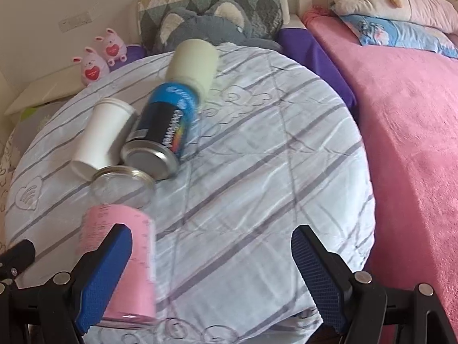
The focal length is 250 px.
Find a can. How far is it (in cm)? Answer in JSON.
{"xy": [153, 148], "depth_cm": 24.1}
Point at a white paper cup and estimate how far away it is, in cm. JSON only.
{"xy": [111, 121], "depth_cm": 28.0}
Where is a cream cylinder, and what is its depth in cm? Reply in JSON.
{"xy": [196, 58], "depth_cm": 34.2}
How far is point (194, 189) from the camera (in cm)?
25.5
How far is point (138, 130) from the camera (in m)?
0.250
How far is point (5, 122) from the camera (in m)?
1.511
